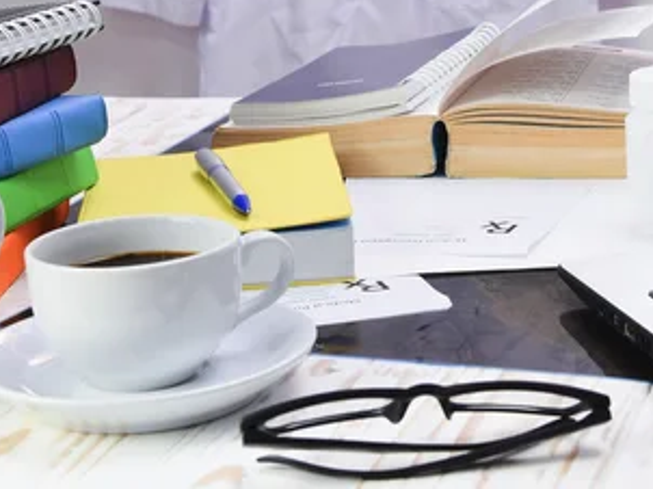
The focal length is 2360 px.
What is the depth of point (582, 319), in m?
1.082
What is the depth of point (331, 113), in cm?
141.2
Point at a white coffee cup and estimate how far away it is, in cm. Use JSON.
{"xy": [145, 297], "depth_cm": 95.8}
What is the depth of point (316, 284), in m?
1.149
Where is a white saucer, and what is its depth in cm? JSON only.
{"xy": [152, 410], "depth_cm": 95.0}
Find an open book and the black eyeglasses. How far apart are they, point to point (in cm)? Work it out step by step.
Open book: pixel (470, 98), depth ≈ 140.5 cm
Black eyeglasses: pixel (394, 412), depth ≈ 96.3 cm
Offset across the image ≈ 12.5 cm
Depth offset = 140.5 − 96.3 = 44.2 cm
Distance = √(offset across the image² + depth offset²) = √(12.5² + 44.2²) = 45.9 cm
